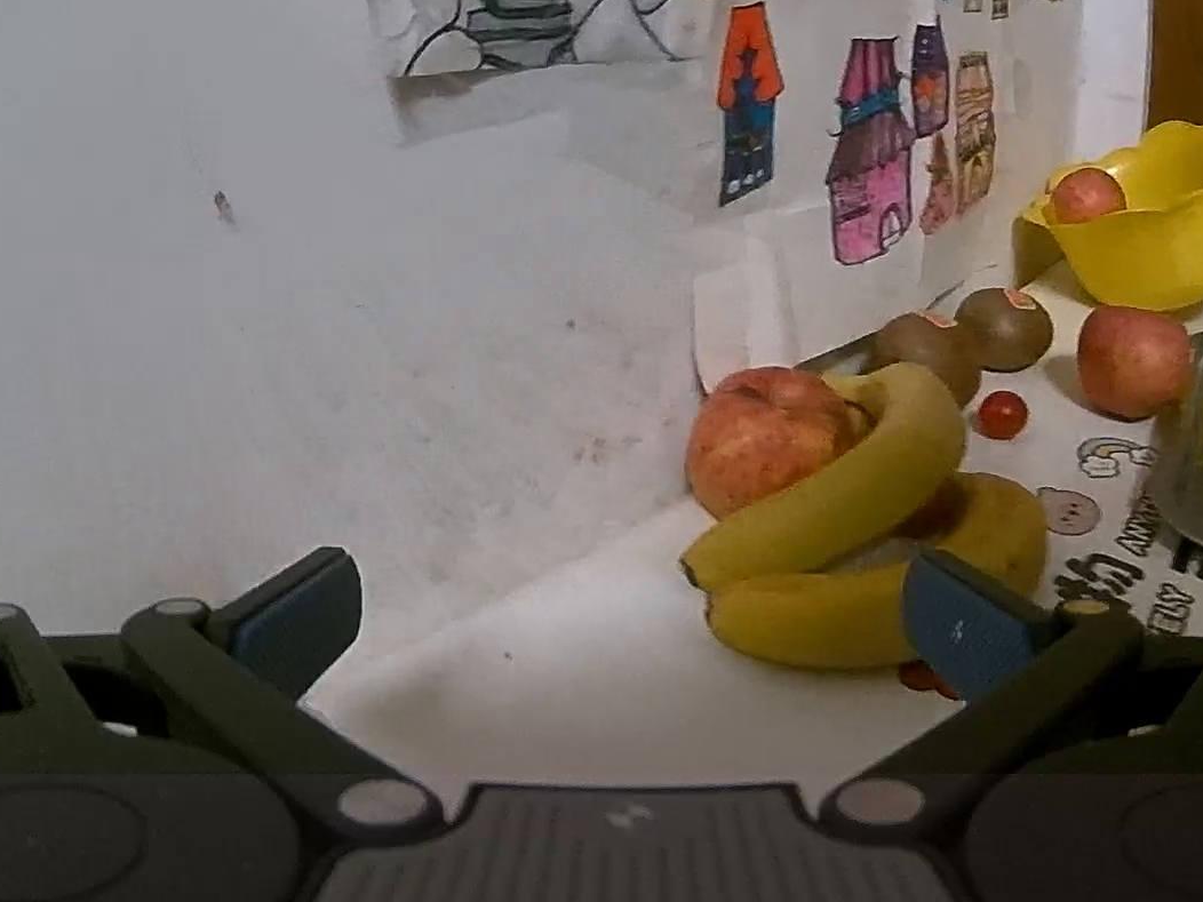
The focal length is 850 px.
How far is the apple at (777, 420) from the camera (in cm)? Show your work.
True size ≈ 6.5 cm
Opposite edges: (685, 467), (835, 392)
Size in pixels = √((835 - 685)² + (467 - 392)²) = 168 px
Distance = focal length · true size / size in pixels = 850 · 6.5 / 168 = 32.9 cm
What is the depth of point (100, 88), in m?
0.157
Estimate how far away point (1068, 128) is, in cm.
69.1
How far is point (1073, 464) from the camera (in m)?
0.369
